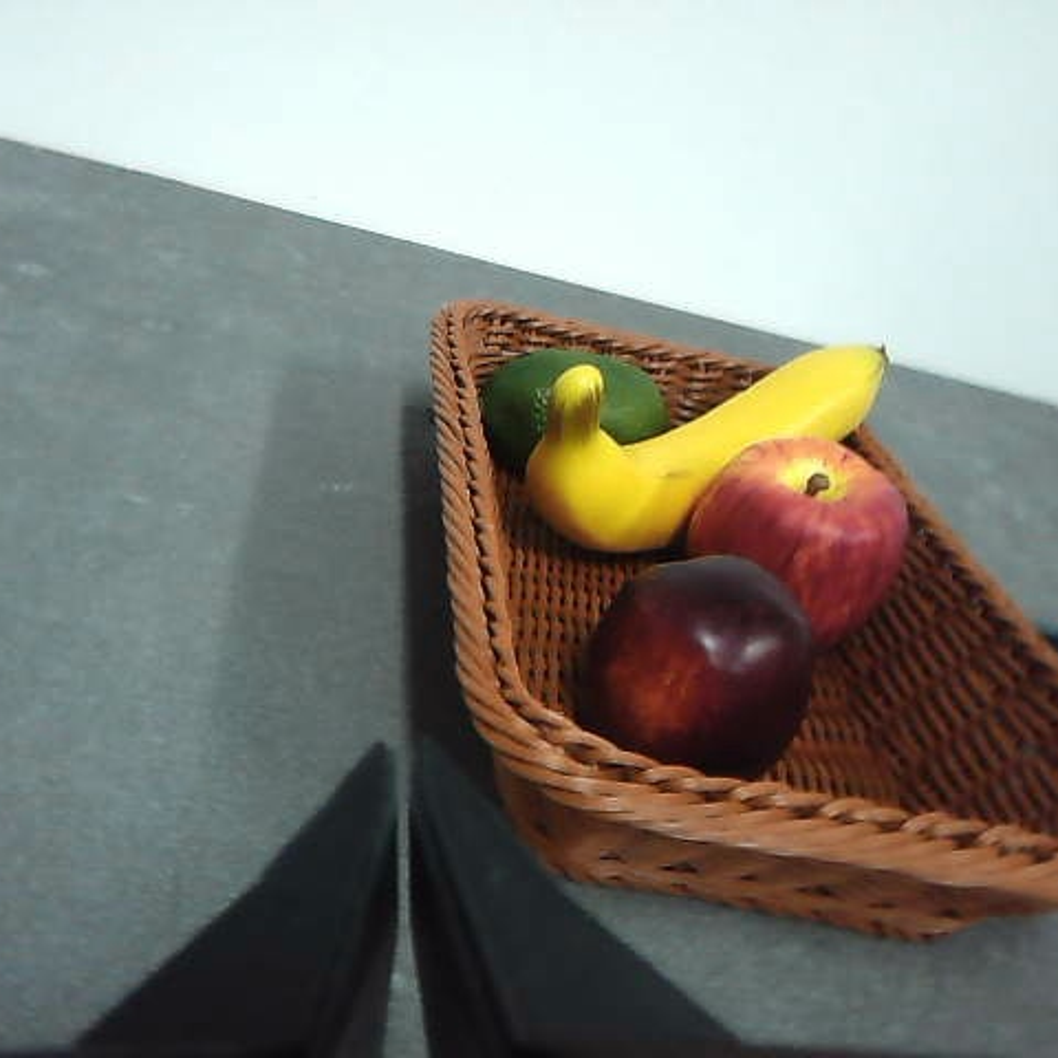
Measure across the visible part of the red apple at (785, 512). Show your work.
Real size ≈ 6.5 cm
Endpoints: (726, 470), (888, 587)
Size in the image = √((888 − 726)² + (587 − 470)²) = 200 px
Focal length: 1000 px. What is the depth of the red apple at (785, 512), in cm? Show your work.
Depth = focal length × real size / size in the image = 1000 × 6.5 / 200 = 32.5 cm
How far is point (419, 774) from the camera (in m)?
0.11
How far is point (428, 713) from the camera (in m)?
0.31
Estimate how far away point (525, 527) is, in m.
0.40
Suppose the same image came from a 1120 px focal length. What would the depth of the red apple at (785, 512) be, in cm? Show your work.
Depth = focal length × real size / size in the image = 1120 × 6.5 / 200 = 36.4 cm
